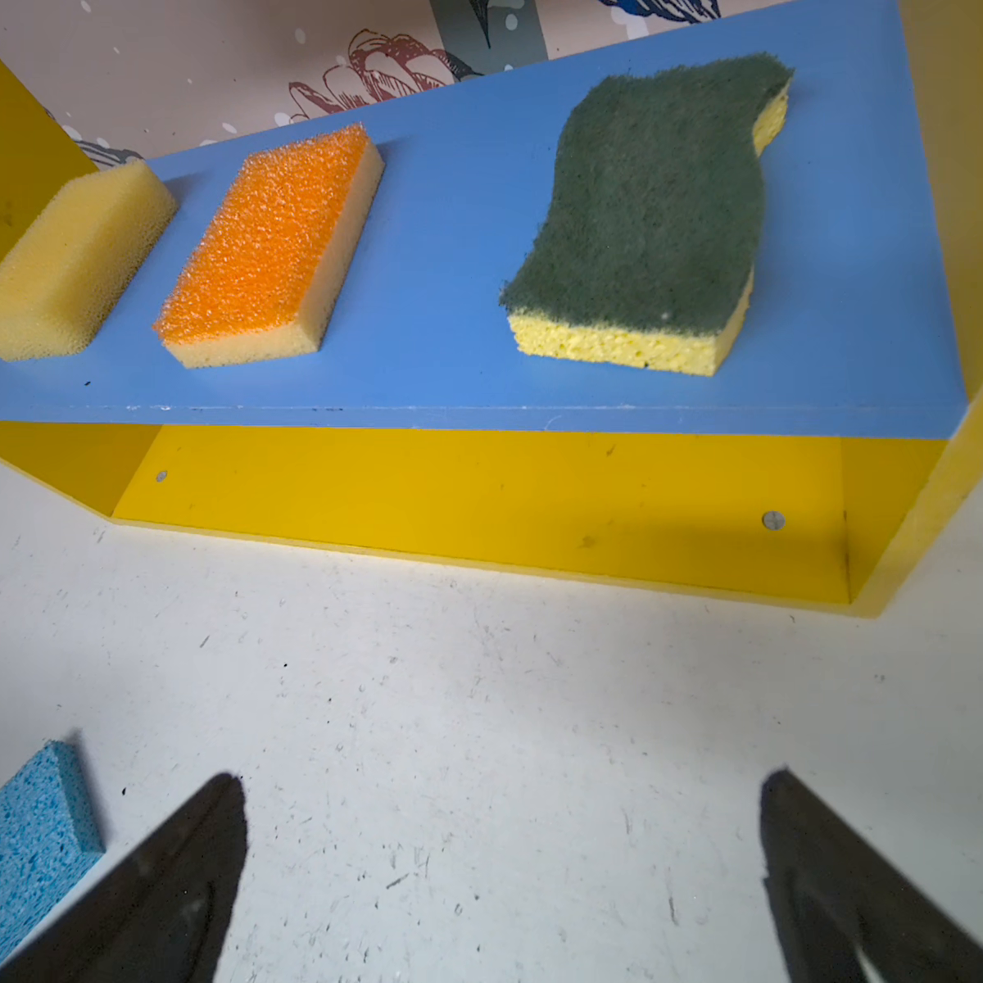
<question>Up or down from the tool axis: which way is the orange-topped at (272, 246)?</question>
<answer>Up</answer>
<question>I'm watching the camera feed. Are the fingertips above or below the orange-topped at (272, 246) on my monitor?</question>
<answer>Below</answer>
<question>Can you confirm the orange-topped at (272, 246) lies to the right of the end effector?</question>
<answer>Nope</answer>
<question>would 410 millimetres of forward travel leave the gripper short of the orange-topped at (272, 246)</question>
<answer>Nope</answer>
